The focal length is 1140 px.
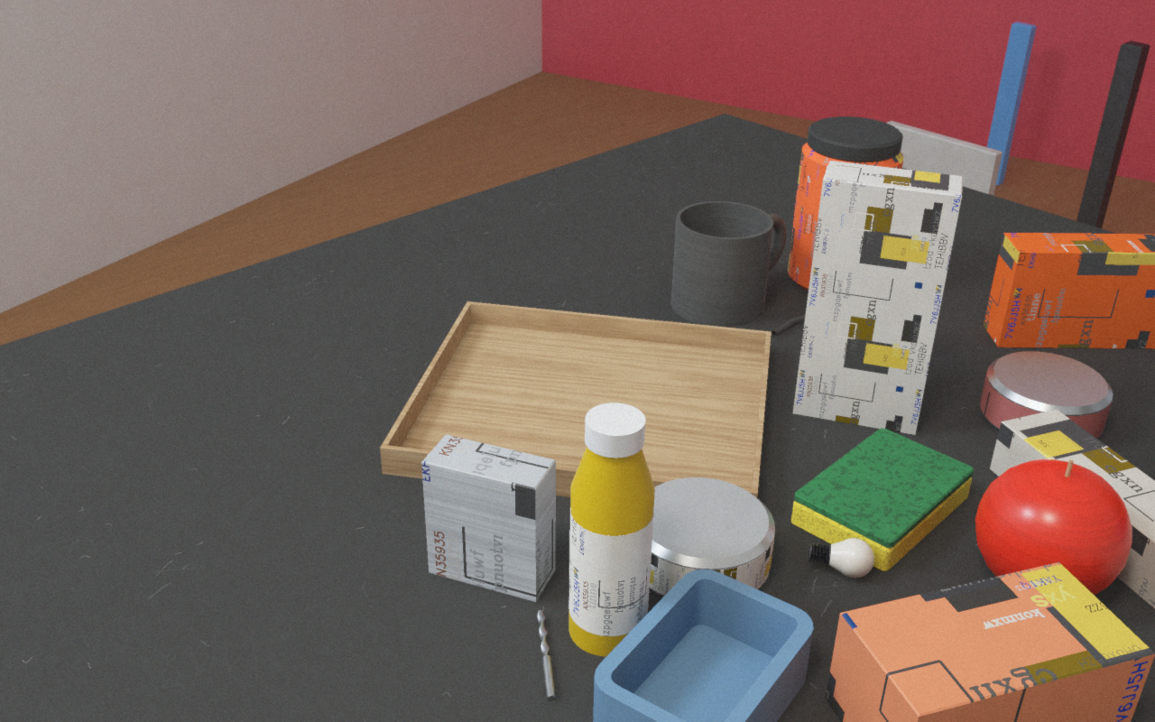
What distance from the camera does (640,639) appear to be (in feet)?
1.898

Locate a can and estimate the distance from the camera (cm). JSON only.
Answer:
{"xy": [1045, 390], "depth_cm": 79.8}

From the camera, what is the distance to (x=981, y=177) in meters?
2.847

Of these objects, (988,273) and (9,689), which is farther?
(988,273)

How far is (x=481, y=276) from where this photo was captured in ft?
3.355

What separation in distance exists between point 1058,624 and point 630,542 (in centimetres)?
21.3

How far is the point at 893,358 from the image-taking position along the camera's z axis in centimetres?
78.6

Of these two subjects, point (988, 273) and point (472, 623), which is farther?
point (988, 273)

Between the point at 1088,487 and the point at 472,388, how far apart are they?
1.398 feet

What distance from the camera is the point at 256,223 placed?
10.671 feet

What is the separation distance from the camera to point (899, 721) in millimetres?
523

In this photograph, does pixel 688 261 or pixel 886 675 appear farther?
pixel 688 261

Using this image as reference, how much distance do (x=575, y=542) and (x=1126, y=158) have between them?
360.5cm

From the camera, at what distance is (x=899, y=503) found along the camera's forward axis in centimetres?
70.0

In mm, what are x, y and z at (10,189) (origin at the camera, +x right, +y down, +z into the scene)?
(-1343, -405, 2697)

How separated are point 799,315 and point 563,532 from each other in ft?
1.166

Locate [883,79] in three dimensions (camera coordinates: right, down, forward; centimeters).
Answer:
(105.9, -97.2, 393.6)

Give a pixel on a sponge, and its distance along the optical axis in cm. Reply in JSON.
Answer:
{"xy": [882, 495], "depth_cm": 70.6}

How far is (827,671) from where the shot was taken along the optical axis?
24.02 inches
